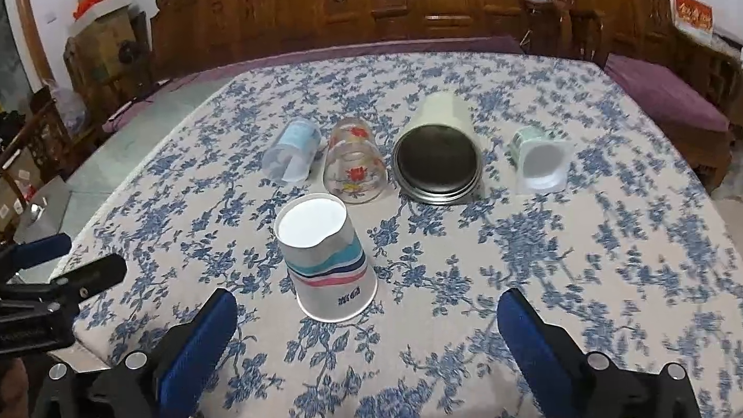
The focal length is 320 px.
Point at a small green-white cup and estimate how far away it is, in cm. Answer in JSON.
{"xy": [542, 159], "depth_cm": 29.9}
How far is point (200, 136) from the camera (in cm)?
56.5
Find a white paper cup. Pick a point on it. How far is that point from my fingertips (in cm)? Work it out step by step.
Where the fingertips would meet: at (369, 291), depth ≈ 12.9 cm
White paper cup: at (328, 264), depth ≈ 21.1 cm
Forward = object depth − fingertip depth = 21.1 − 12.9 = 8.2 cm
Right of the fingertips ≈ -2.6 cm
Down from the fingertips ≈ 0.4 cm
Straight-line distance = √(forward² + right² + down²) = √(8.2² + (-2.6)² + 0.4²) = 8.6 cm
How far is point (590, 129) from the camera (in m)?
0.401
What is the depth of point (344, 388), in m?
0.203
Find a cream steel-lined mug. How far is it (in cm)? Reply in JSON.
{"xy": [440, 154], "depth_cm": 32.9}
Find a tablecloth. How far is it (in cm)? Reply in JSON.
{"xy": [552, 301], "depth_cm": 22.5}
